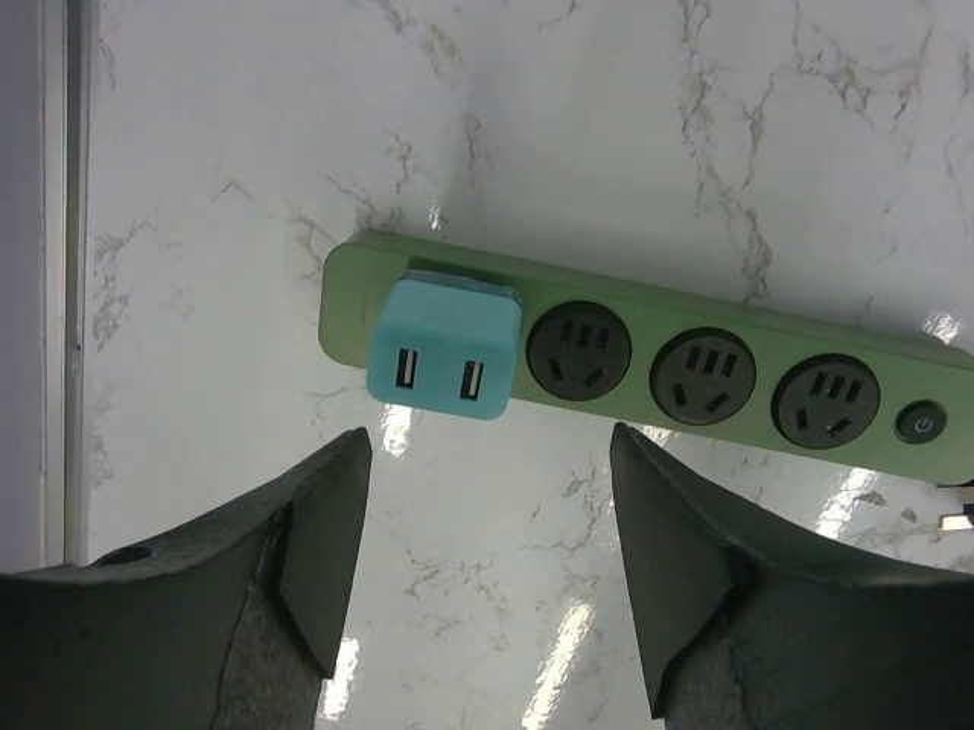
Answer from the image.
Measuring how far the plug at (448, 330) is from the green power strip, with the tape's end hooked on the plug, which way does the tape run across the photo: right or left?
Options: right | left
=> right
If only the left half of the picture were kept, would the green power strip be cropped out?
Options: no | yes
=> yes
